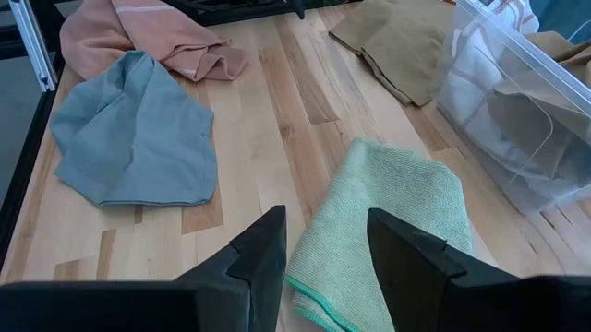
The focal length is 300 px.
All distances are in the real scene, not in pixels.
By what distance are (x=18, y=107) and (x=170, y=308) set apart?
58.8 cm

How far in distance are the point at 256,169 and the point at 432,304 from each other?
32.0 centimetres

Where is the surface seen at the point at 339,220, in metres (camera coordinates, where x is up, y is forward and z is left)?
(-0.051, 0.288, -0.038)

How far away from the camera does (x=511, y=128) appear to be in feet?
1.05

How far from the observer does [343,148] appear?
387 millimetres

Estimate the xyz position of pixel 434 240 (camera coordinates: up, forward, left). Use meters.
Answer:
(-0.019, 0.078, -0.035)

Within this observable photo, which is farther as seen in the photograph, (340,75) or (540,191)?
(340,75)

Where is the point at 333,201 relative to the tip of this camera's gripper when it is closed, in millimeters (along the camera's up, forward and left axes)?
(-15, 189, -23)

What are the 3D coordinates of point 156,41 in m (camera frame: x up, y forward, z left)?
(0.202, 0.473, 0.228)

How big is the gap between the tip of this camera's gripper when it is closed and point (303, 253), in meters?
0.17

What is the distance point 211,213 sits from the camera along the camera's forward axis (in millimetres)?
339

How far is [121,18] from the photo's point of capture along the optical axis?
46.3 cm

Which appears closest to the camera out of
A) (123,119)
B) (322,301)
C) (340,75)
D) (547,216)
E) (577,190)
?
(322,301)

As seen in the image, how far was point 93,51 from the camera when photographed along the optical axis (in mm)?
437

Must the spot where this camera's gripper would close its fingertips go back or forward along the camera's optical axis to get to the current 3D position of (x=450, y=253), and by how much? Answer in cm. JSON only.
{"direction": "back", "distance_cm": 3.9}

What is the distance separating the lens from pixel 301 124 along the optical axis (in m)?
0.41

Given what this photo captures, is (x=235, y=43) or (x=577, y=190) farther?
(x=235, y=43)

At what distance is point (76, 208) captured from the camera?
0.35 metres

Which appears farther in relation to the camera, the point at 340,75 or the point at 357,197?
the point at 340,75

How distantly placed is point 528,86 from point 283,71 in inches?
12.63

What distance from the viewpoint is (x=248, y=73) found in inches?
18.76

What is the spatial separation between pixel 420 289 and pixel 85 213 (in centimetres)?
39.0

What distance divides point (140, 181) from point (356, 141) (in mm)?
249

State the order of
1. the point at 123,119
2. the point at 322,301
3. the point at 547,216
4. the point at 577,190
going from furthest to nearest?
the point at 123,119 > the point at 547,216 > the point at 577,190 > the point at 322,301

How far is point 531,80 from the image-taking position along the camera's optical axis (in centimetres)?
27.1

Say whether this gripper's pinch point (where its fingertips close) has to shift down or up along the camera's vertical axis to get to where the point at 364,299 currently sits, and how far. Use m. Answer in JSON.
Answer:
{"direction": "down", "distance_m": 0.088}

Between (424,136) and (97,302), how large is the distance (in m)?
0.41
